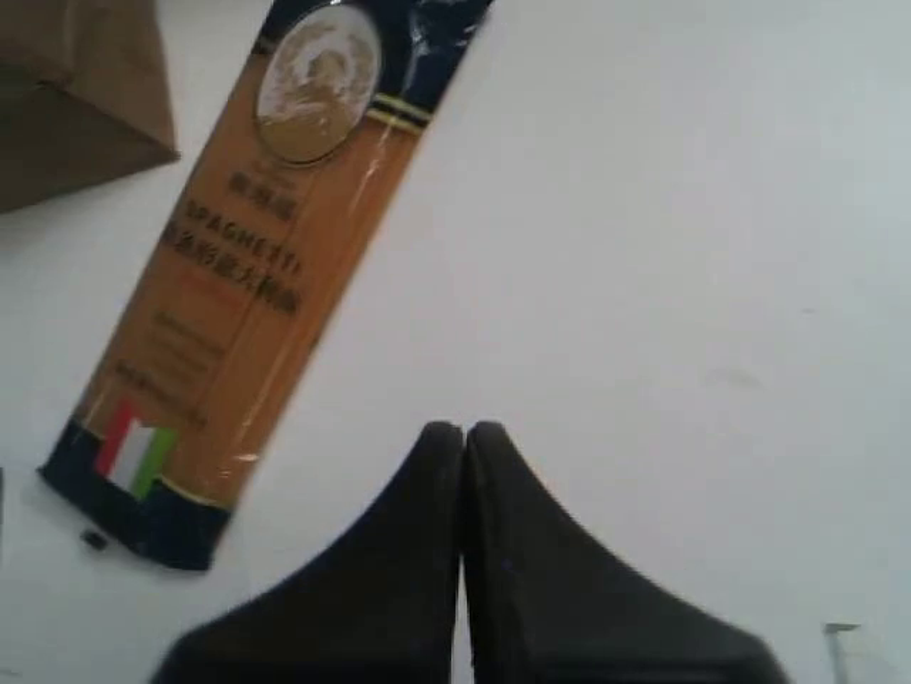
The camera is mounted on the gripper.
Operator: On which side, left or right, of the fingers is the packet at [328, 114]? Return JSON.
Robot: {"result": "left"}
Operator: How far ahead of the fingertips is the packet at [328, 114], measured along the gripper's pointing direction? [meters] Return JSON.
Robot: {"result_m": 0.207}
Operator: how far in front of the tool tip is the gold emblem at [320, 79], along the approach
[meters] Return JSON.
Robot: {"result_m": 0.215}
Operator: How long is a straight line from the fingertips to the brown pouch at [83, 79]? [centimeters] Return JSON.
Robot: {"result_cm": 25.4}
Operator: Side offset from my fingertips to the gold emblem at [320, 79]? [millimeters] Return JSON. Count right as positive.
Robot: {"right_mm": -56}
